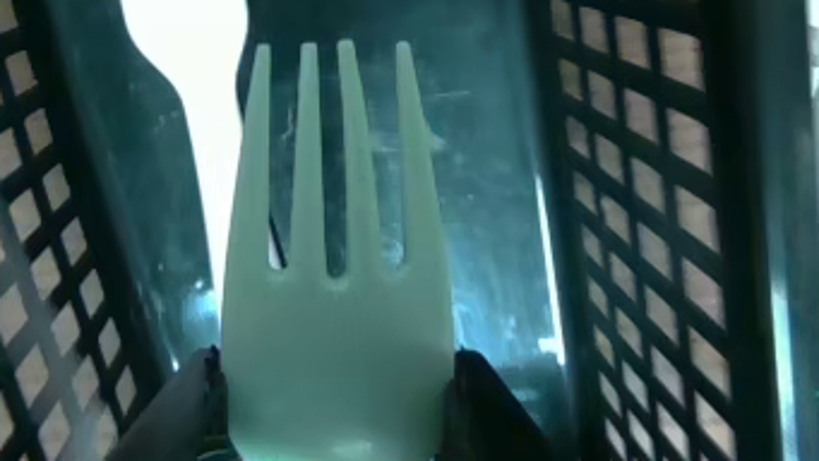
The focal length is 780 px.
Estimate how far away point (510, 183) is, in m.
0.183
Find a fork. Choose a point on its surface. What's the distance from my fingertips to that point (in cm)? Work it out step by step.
Where the fingertips would meet: at (317, 394), depth: about 9.5 cm
Fork: at (337, 342), depth: about 8.9 cm
Ahead = object depth - fingertip depth = 8.9 - 9.5 = -0.6 cm
Right of the fingertips: about 0.2 cm
Down from the fingertips: about -0.8 cm
Distance = sqrt(ahead^2 + right^2 + down^2) = sqrt((-0.6)^2 + 0.2^2 + (-0.8)^2) = 1.0 cm
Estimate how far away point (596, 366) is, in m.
0.179
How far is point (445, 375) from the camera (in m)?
0.086
